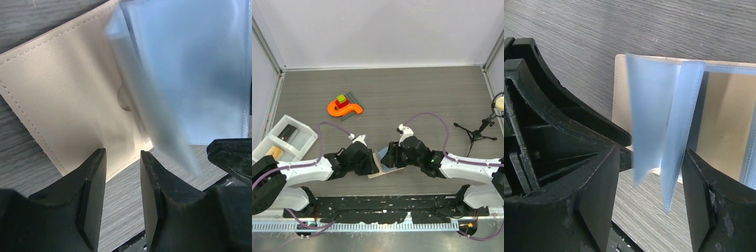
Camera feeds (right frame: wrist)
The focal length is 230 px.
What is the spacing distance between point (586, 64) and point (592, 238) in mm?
210

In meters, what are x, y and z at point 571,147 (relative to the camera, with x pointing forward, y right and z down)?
(0.164, -0.041, 0.015)

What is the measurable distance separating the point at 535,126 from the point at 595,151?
1.73 inches

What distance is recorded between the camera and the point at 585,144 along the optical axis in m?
0.164

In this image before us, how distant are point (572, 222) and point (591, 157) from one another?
0.334 feet

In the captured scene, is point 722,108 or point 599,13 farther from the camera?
point 599,13

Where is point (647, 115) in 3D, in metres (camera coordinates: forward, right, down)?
(0.208, 0.017, -0.009)

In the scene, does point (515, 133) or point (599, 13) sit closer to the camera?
point (515, 133)

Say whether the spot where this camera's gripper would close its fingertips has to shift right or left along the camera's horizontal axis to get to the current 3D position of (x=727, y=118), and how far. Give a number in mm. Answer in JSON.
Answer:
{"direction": "right", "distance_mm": 62}

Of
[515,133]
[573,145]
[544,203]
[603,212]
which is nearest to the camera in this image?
[544,203]

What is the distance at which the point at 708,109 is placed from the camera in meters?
0.175

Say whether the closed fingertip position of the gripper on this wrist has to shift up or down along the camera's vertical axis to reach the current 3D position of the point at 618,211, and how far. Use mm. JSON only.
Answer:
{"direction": "down", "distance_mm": 76}

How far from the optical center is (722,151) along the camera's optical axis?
17.1 centimetres

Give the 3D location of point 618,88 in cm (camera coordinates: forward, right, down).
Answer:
(23.5, -1.1, -3.9)

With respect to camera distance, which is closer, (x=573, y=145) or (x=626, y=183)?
(x=573, y=145)

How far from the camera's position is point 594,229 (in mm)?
92

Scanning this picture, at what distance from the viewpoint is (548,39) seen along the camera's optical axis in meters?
0.305

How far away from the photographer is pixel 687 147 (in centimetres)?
19.0

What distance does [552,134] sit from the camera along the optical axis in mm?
155

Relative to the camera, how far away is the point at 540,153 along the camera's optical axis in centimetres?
16.2

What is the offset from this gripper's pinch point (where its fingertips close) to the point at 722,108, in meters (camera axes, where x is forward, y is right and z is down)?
(0.019, 0.059, -0.031)

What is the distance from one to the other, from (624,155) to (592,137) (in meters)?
0.034

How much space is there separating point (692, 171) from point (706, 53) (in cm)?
10.8

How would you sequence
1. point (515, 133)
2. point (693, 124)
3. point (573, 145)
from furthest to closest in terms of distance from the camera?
point (693, 124) → point (573, 145) → point (515, 133)

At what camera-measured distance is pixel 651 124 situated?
207mm

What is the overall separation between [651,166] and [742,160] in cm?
8.0

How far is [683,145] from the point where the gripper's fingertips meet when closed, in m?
0.024
